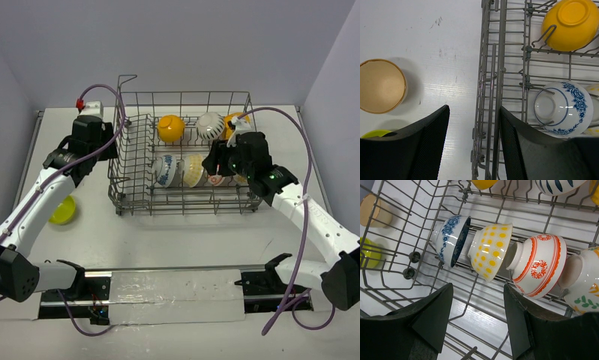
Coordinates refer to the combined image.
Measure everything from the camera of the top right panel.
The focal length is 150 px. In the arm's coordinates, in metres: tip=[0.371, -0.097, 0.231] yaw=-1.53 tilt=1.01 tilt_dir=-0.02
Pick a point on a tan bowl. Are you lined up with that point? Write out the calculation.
Tan bowl: pixel (380, 86)
Going straight down, the gripper lands at: (469, 109)
Offset right in the picture ≈ -0.212 m
Offset up in the picture ≈ 0.053 m
Picture right, in the arm's axes = (cos(yaw), sin(yaw)) = (cos(-1.53), sin(-1.53)) = (0.041, -0.999)
Picture up, in the arm's axes = (-sin(yaw), cos(yaw)) = (0.999, 0.041)
Move = offset right × picture right + offset up × picture up = -0.212 × (0.041, -0.999) + 0.053 × (0.999, 0.041) = (0.044, 0.214) m
New position = tip + move = (0.371, -0.097) + (0.044, 0.214) = (0.415, 0.117) m
Length of the move = √(0.044² + 0.214²) = 0.218 m
Lined up (within 0.02 m)? 0.218 ≥ 0.02, so no
